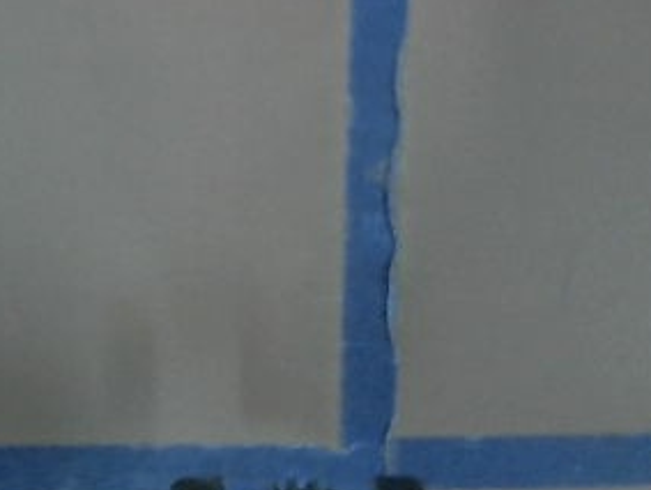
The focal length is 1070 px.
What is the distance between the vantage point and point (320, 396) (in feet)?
0.629

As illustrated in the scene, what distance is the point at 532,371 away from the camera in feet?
0.649

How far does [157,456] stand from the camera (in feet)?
0.619

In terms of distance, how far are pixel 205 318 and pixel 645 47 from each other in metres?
0.090

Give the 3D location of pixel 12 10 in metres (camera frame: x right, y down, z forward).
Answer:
(-0.051, -0.039, 0.169)

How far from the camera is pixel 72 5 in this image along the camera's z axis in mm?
171

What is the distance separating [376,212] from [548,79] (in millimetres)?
38

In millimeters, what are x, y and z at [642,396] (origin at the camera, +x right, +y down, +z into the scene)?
(57, 27, 203)

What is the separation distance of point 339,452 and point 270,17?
0.078m

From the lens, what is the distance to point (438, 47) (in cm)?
18.3

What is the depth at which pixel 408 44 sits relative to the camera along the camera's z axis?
182 mm

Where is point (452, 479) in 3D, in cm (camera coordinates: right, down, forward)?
(2.2, 4.2, 19.9)

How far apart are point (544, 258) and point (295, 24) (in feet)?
0.199

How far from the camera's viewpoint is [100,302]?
0.181 metres

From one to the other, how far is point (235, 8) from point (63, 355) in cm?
6.6

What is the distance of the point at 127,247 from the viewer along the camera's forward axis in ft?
0.592

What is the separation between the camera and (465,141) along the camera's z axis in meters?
0.187
